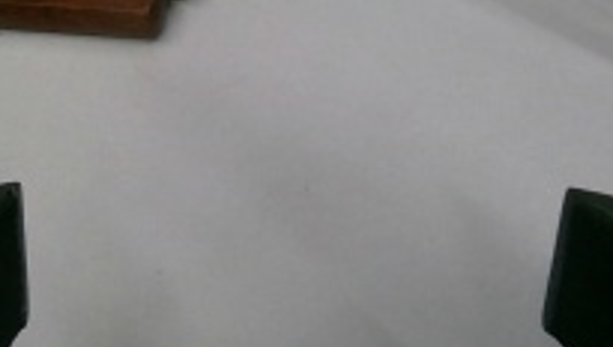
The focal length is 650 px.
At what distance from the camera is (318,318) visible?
13.3 cm

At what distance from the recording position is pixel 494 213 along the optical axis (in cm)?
14.9

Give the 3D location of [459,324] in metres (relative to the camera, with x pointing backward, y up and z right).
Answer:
(-0.133, -0.030, 0.029)

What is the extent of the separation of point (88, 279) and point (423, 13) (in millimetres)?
115

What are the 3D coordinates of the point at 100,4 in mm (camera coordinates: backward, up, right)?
(-173, 47, -57)

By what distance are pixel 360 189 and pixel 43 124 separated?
3.21 inches

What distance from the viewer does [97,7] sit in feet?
0.57

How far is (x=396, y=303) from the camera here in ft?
0.44

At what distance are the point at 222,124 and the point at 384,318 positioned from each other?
62 mm

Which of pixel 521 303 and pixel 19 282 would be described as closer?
pixel 19 282

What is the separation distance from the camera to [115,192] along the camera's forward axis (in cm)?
14.8

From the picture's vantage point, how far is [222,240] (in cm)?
14.2

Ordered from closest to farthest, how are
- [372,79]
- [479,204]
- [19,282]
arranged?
[19,282] < [479,204] < [372,79]

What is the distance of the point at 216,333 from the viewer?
0.425 feet

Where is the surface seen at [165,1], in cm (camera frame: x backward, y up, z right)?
(-18.8, 5.1, -4.2)

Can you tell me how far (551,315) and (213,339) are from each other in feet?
0.21

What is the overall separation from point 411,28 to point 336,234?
0.07 meters

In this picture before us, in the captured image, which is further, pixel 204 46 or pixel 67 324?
pixel 204 46

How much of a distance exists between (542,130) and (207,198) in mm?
81

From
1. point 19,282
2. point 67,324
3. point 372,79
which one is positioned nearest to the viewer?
point 19,282

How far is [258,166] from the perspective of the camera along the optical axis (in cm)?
15.4

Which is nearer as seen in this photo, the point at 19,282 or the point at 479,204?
the point at 19,282

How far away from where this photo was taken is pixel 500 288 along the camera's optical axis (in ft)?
0.45
